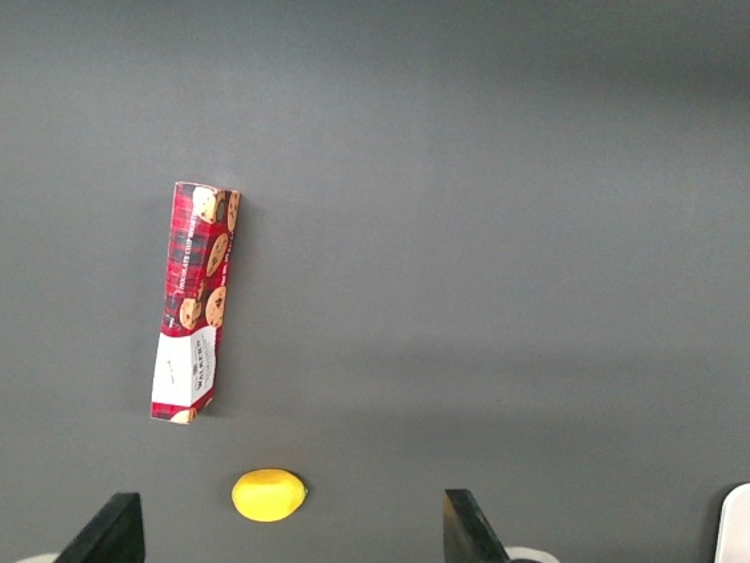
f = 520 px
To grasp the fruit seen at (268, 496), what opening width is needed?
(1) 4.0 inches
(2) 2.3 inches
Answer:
(2)
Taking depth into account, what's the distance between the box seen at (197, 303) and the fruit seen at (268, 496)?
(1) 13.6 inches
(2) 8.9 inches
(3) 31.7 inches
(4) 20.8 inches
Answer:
(2)
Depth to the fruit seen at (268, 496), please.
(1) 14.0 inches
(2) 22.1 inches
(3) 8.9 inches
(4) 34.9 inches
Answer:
(2)
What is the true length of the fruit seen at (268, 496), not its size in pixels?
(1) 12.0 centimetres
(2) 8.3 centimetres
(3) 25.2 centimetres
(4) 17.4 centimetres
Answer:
(2)
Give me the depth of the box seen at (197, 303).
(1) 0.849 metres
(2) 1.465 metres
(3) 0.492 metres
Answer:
(3)
